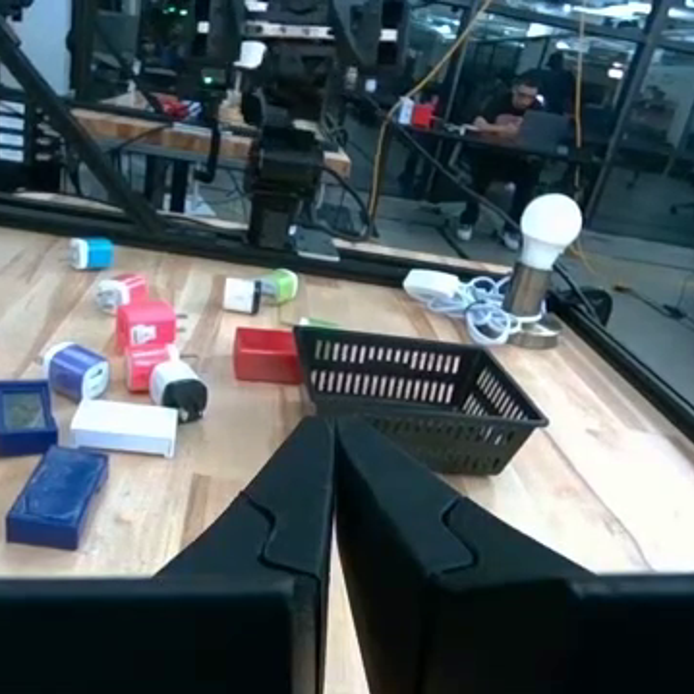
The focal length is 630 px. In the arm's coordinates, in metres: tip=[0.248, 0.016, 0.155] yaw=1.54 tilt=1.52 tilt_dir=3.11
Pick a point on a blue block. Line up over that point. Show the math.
Blue block: at (45, 520)
Spot straight below the gripper: below the picture
Offset right in the picture ≈ -0.109 m
Offset up in the picture ≈ 0.149 m
Picture right, in the arm's axes = (cos(yaw), sin(yaw)) = (cos(1.54), sin(1.54)) = (0.031, 1.000)
Picture up, in the arm's axes = (-sin(yaw), cos(yaw)) = (-1.000, 0.031)
Move = offset right * picture right + offset up * picture up = -0.109 * (0.031, 1.000) + 0.149 * (-1.000, 0.031) = (-0.152, -0.104) m
Goal = tip + move = (0.248, 0.016) + (-0.152, -0.104) = (0.096, -0.088) m
Distance to move = sqrt((-0.152)^2 + (-0.104)^2) = 0.184 m
Already lined up (within 0.02 m)? 0.184 >= 0.02, so no
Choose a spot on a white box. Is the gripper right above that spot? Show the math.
White box: at (115, 426)
Spot straight below the gripper: below the picture
Offset right in the picture ≈ -0.098 m
Offset up in the picture ≈ 0.237 m
Picture right, in the arm's axes = (cos(yaw), sin(yaw)) = (cos(1.54), sin(1.54)) = (0.031, 1.000)
Picture up, in the arm's axes = (-sin(yaw), cos(yaw)) = (-1.000, 0.031)
Move = offset right * picture right + offset up * picture up = -0.098 * (0.031, 1.000) + 0.237 * (-1.000, 0.031) = (-0.240, -0.091) m
Goal = tip + move = (0.248, 0.016) + (-0.240, -0.091) = (0.008, -0.075) m
Distance to move = sqrt((-0.240)^2 + (-0.091)^2) = 0.257 m
Lined up (within 0.02 m)? 0.257 >= 0.02, so no
